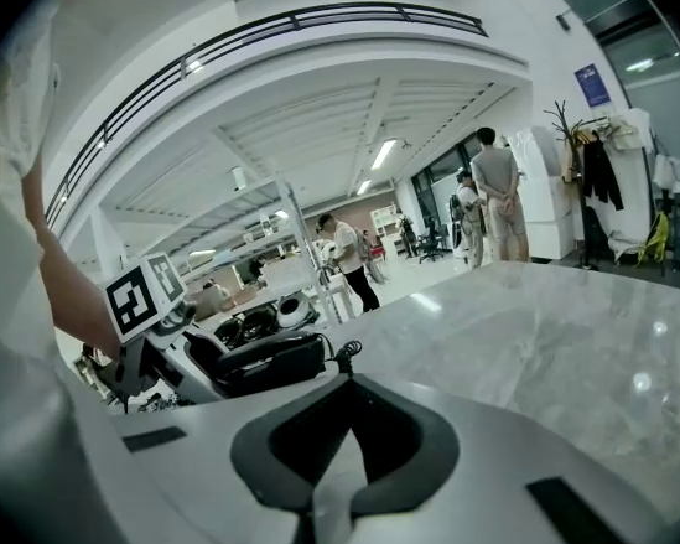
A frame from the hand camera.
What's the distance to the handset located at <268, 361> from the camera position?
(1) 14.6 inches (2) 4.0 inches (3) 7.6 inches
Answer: 3
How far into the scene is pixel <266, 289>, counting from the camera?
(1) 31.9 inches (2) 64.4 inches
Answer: 2
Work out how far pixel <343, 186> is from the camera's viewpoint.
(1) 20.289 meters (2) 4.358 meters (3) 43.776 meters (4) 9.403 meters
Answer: 2
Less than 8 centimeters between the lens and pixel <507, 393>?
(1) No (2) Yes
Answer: 1
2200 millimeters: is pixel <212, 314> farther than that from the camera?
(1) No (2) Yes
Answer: 1
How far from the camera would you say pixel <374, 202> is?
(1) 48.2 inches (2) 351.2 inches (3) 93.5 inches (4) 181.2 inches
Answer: 4
